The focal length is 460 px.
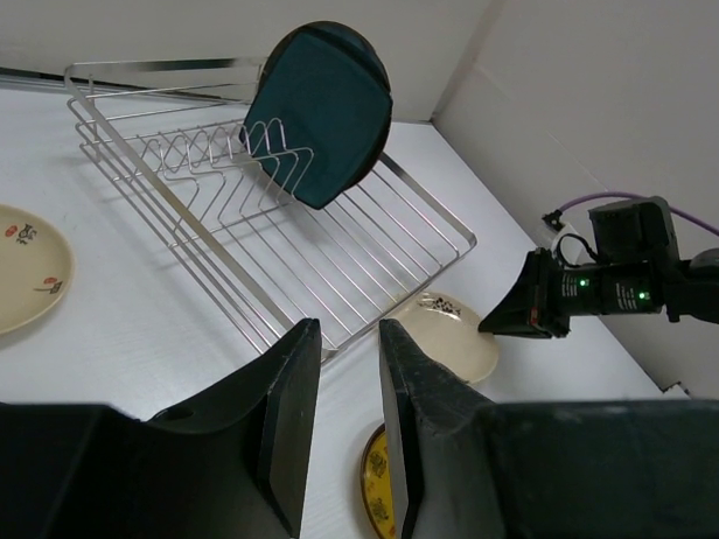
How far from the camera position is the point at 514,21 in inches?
34.93

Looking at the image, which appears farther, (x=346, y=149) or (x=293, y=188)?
(x=293, y=188)

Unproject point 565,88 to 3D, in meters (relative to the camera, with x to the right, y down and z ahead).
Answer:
(0.378, -0.333, 0.831)

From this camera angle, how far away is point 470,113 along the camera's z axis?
1003 mm

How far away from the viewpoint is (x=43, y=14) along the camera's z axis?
0.550m

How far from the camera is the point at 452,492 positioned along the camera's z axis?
0.156ft

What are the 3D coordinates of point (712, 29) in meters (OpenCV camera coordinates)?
(0.510, -0.346, 0.653)

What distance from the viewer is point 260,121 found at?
617mm

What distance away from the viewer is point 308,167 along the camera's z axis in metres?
0.591

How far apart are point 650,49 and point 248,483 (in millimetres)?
892

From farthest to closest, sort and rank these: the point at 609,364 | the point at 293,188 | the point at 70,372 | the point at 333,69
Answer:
the point at 609,364
the point at 293,188
the point at 333,69
the point at 70,372

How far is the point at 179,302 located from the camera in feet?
1.527

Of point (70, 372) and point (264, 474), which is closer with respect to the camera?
point (264, 474)

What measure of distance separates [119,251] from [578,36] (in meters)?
0.813

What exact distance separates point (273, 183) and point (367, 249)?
0.162m

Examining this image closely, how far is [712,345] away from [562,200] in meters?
0.348

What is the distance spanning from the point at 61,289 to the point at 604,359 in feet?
2.474

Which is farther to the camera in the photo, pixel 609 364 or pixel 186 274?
pixel 609 364

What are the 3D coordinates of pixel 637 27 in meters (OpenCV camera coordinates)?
(0.447, -0.388, 0.725)

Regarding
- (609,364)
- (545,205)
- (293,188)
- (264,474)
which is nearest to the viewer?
(264,474)

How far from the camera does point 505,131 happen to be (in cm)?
94.4

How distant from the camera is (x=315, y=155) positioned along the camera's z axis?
0.583 metres

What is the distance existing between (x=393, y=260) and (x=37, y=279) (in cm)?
42.3
